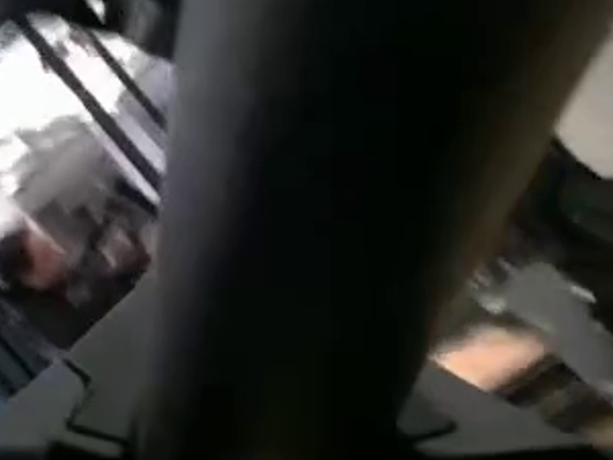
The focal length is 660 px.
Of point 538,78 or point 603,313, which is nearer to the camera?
point 538,78

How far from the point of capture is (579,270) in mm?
464

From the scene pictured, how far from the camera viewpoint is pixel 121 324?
0.271 feet

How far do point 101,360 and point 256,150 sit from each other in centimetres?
3.8

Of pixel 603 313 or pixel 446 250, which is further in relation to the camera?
pixel 603 313

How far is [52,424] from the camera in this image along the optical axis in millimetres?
58

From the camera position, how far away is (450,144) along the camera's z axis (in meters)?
0.04

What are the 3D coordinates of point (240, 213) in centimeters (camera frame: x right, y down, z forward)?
(-0.5, -0.1, 4.8)

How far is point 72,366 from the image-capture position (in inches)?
2.73

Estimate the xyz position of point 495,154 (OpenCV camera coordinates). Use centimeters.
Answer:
(1.2, -0.5, 4.7)

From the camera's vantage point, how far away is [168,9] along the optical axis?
14.04 inches

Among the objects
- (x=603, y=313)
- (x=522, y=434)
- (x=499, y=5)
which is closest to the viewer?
(x=499, y=5)

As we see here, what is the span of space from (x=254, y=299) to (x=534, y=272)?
1.485ft

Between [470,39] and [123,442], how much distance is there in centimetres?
4.4

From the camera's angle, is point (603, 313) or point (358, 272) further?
point (603, 313)

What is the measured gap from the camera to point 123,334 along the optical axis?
0.259 feet

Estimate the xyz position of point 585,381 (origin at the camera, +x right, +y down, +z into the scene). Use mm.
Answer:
(176, 97, 484)

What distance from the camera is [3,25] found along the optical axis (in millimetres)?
356

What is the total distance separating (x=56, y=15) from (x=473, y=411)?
1.232 feet

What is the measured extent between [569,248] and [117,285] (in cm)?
170.2

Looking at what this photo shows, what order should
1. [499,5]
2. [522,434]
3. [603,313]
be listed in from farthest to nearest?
[603,313]
[522,434]
[499,5]

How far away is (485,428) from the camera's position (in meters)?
0.07
